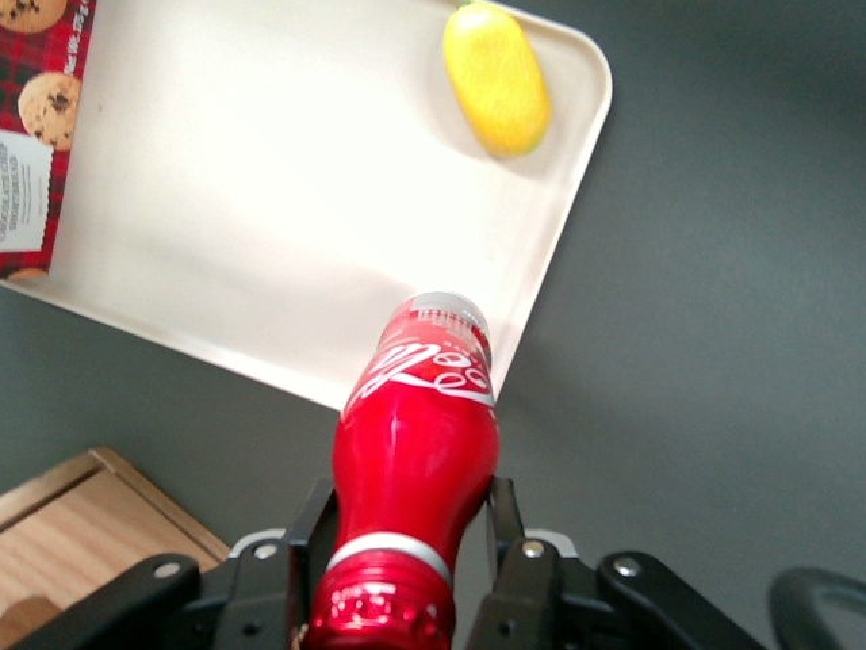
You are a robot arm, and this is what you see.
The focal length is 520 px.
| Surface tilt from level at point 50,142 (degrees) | 81 |
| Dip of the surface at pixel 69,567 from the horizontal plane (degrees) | 87 |
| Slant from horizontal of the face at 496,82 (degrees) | 2 |
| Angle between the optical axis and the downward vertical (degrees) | 13 |
